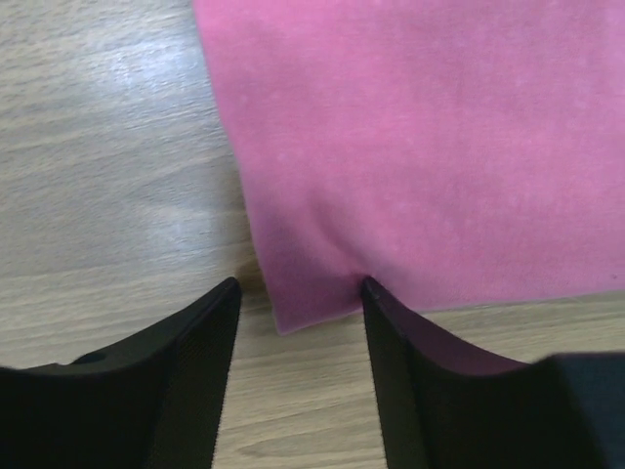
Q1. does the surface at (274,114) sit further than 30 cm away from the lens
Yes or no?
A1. no

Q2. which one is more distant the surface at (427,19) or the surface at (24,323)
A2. surface at (24,323)

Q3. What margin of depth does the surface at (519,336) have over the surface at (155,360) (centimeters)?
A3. 9.3

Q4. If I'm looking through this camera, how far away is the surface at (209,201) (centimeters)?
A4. 13.9

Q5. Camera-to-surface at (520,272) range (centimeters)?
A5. 14.4

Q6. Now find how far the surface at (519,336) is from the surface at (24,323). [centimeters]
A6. 21.1

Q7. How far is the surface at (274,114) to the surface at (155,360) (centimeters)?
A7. 7.7

